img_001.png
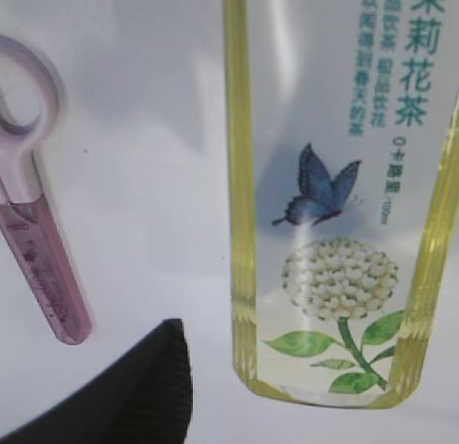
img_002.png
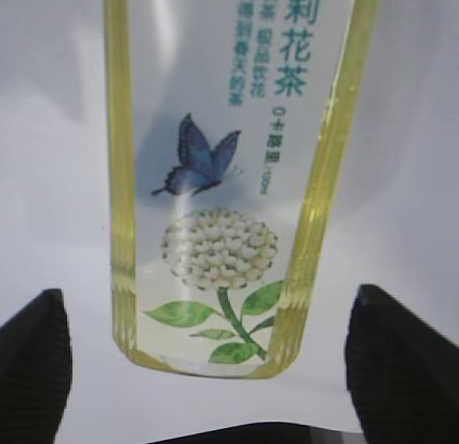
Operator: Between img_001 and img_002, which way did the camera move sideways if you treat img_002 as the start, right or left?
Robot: left
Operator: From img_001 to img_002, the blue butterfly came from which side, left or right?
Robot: right
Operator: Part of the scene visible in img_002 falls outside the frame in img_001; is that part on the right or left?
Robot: right
